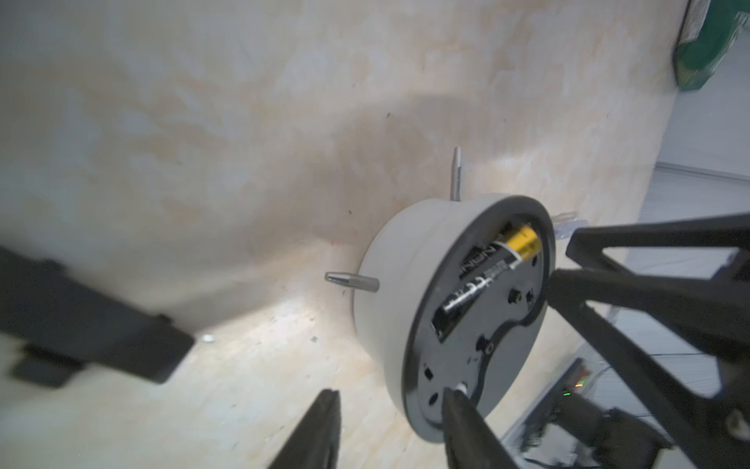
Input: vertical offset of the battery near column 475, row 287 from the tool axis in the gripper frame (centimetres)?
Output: 2.6 centimetres up
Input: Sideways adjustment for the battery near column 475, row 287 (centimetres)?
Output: 3.7 centimetres right
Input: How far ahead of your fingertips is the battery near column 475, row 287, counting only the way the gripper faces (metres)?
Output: 0.024 metres
